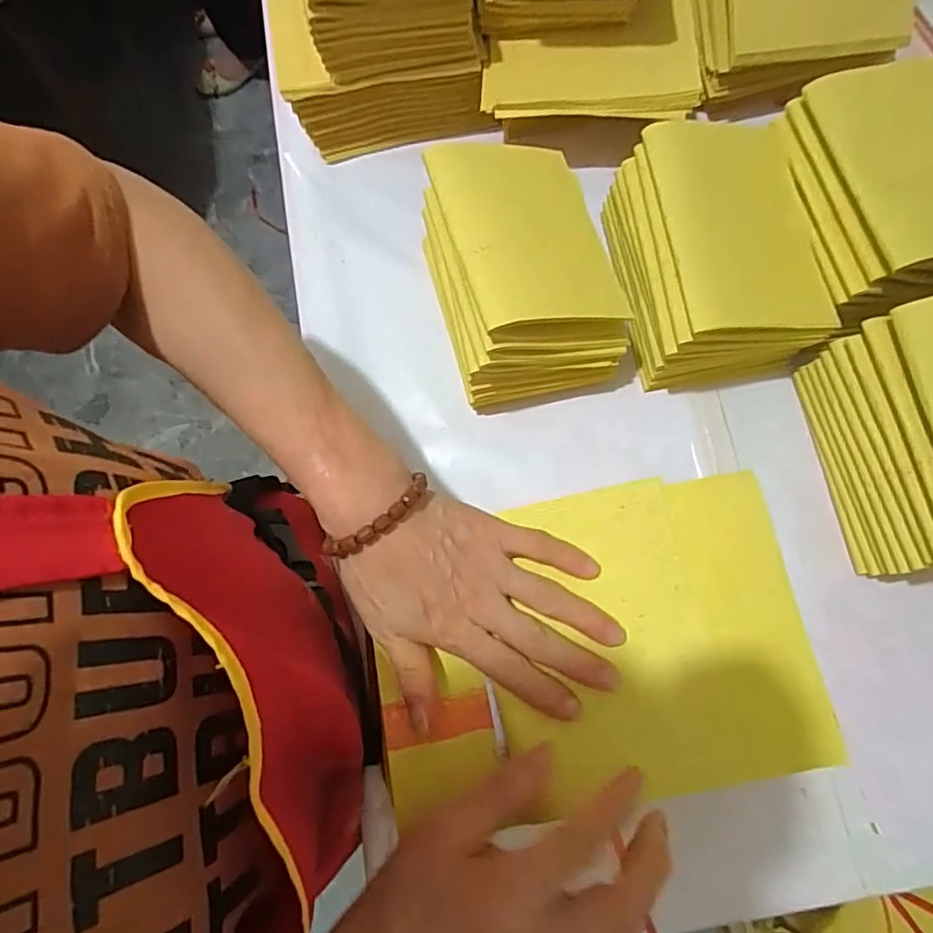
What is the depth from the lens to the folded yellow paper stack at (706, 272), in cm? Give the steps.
Opposite edges: (677, 121), (740, 377)
Real span across the line of sight ≈ 20.0 cm
Span in the image = √((740 − 677)² + (377 − 121)²) = 264 px
Focal length ≈ 600 px
Depth = focal length × real span / span in the image = 600 × 20.0 / 264 = 45.5 cm
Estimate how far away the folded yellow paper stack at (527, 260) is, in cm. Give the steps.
Opposite edges: (481, 142), (556, 394)
Real span across the line of sight ≈ 19.3 cm
Span in the image = √((556 − 481)² + (394 − 142)²) = 263 px
Depth = focal length × real span / span in the image = 600 × 19.3 / 263 = 44.0 cm
